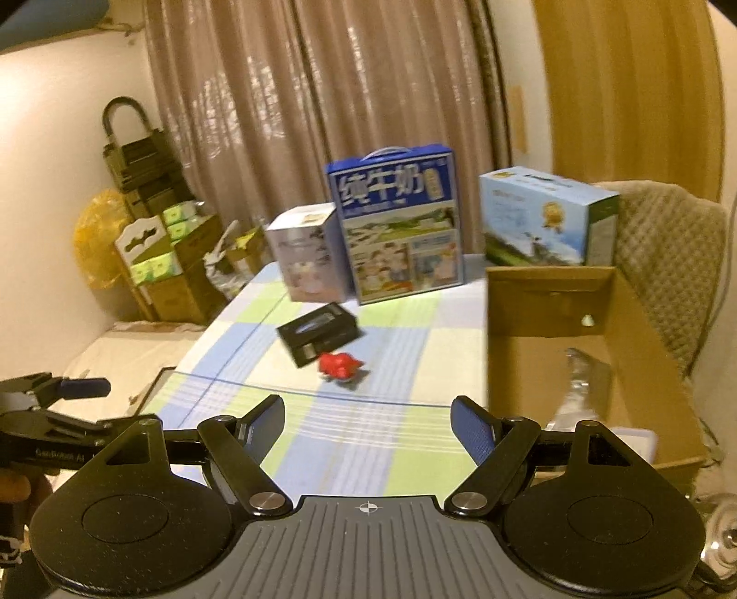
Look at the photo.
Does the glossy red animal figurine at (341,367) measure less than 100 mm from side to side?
Yes

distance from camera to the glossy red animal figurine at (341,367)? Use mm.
Roughly 518 mm from the viewpoint.

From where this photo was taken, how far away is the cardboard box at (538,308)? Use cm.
It's 50 cm away.

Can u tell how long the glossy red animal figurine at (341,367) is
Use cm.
Maybe 7 cm.

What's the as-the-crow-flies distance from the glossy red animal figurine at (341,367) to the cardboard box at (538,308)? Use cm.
Around 32 cm, point to point.

